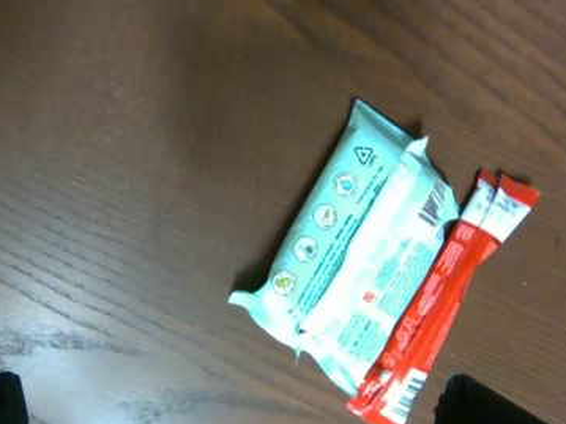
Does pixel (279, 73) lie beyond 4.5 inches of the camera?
yep

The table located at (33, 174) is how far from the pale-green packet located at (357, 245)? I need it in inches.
6.5

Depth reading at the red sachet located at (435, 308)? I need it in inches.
11.1

